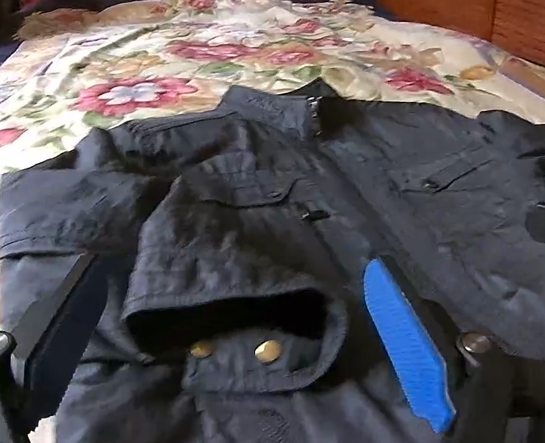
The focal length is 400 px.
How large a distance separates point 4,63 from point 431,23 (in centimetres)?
138.9

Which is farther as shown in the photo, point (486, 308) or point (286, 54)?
point (286, 54)

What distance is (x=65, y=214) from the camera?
25.1cm

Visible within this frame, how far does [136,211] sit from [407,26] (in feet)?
3.436

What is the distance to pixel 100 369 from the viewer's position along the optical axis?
201mm

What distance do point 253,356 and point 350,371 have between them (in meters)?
0.056

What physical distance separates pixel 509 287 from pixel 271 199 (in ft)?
0.695

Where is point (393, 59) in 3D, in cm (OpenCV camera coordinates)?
(29.1, -36.6, 84.1)

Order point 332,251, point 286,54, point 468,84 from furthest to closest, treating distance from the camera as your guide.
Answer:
point 286,54 → point 468,84 → point 332,251

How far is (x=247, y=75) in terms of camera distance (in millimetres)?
692

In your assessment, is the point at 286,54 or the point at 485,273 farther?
the point at 286,54

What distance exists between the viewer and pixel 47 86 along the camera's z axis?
620 mm

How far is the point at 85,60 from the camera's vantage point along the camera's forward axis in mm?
748

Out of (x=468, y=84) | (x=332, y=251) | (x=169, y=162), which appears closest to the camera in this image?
(x=332, y=251)

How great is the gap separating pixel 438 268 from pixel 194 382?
0.194 metres

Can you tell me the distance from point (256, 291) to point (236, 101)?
36.7 cm

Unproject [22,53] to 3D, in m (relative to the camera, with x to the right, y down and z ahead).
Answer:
(-0.660, -0.426, 0.832)

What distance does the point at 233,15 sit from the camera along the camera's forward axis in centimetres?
125.7

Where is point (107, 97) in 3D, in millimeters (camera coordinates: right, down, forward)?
(-264, -196, 578)

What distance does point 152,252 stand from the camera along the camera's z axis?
0.225m

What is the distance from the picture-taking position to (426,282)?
0.277 meters

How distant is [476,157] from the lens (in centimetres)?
42.8

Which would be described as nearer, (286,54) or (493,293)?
(493,293)
